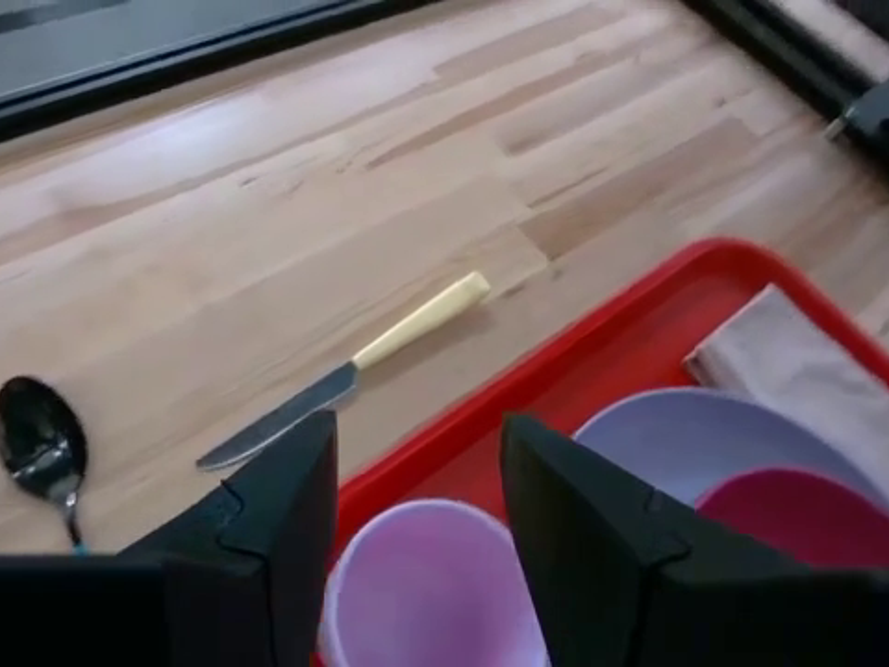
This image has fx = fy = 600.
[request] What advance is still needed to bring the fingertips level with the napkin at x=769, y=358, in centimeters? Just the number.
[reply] 29.1
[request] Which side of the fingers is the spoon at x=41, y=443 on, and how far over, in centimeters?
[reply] 18.2 left
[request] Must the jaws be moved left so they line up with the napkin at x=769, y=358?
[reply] No
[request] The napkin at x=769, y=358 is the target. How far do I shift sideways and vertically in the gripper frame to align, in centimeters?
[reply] 26.7 right, 10.0 down
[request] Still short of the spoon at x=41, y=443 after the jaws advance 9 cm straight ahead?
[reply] Yes
